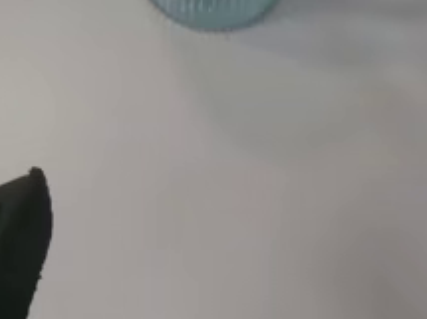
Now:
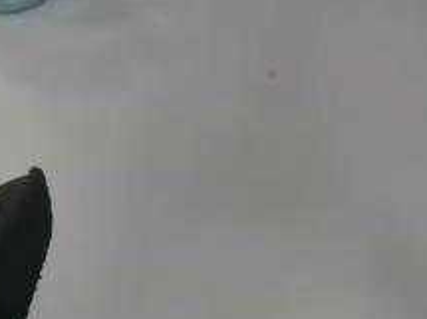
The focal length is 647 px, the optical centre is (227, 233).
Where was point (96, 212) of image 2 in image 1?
out of view
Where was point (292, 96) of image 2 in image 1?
out of view
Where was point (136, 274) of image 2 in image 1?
out of view
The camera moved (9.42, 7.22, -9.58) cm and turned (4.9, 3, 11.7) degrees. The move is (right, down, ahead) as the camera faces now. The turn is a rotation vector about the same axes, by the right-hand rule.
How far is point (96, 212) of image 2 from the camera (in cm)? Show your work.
In image 1: out of view, so can't triangulate
Depth ≈ 35.4 cm
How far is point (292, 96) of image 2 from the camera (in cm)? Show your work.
In image 1: out of view, so can't triangulate
Depth ≈ 39.5 cm
